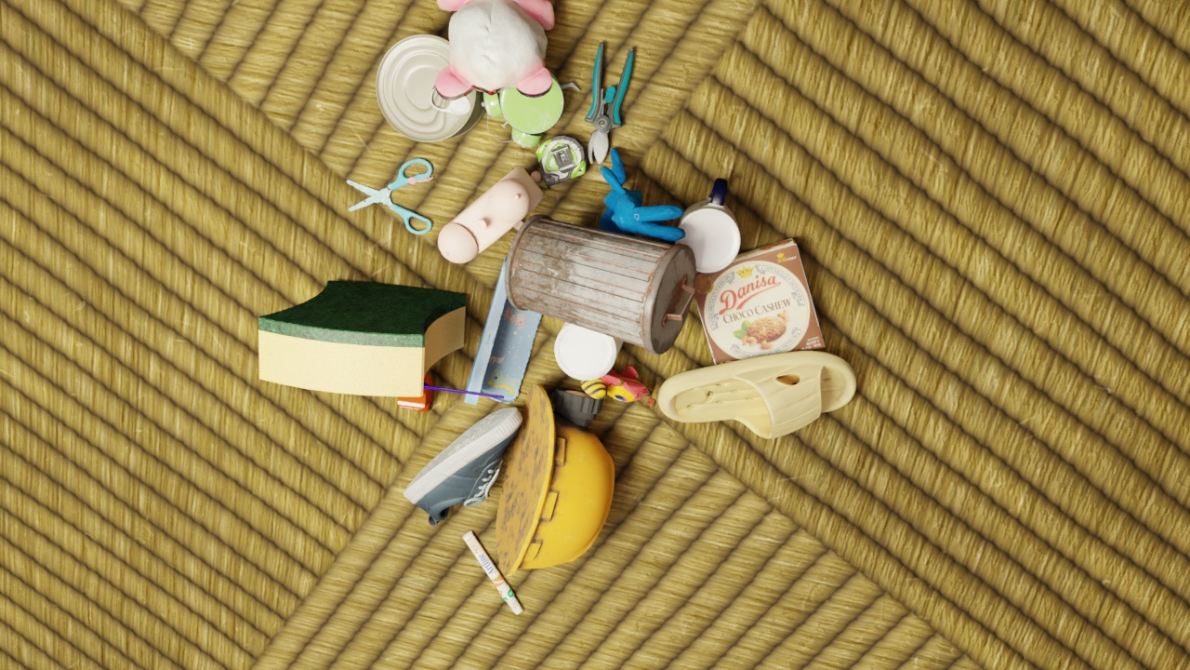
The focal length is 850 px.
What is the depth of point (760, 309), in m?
1.096
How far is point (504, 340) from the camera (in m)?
1.127
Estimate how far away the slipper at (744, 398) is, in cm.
110.6
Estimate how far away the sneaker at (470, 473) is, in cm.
120.0
